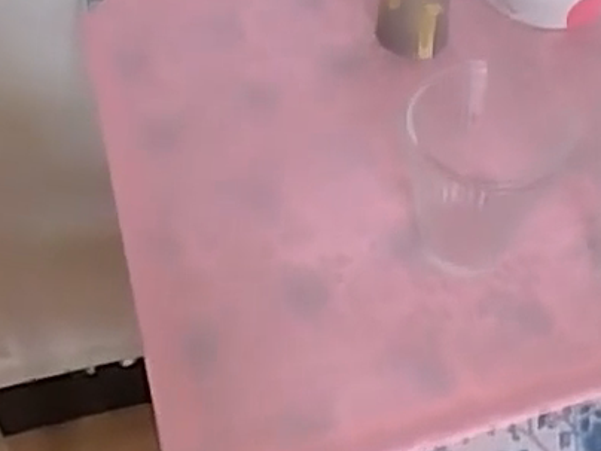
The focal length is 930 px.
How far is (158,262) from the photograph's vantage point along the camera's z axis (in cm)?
45.4

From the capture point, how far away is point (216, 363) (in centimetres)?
42.8

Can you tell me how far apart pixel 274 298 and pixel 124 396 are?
0.616 metres

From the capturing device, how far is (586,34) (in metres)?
0.577

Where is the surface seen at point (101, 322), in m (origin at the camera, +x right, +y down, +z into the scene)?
(-0.184, 0.088, 0.899)

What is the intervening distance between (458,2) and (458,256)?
0.655ft

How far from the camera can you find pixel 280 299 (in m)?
0.455

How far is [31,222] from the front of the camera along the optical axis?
2.587 ft

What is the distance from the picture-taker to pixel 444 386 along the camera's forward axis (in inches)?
17.07

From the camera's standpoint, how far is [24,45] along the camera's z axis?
2.089 ft

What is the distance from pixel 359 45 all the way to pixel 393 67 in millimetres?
26

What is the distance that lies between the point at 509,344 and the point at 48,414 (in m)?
0.701

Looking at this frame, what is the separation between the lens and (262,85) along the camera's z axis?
20.82 inches

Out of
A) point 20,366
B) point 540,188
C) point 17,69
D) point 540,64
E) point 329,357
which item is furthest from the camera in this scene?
point 20,366

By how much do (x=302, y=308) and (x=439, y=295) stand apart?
0.227 feet

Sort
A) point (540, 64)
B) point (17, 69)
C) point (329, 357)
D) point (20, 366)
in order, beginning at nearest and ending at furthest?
point (329, 357), point (540, 64), point (17, 69), point (20, 366)

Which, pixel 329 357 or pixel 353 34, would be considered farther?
pixel 353 34

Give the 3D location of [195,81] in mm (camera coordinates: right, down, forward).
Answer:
(-60, -82, 527)

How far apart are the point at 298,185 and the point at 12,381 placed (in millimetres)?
546

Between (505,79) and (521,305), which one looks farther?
(505,79)

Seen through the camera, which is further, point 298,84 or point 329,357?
point 298,84

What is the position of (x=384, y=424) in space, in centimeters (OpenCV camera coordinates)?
(3.8, 8.7, 42.3)

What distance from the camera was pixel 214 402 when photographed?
0.417m
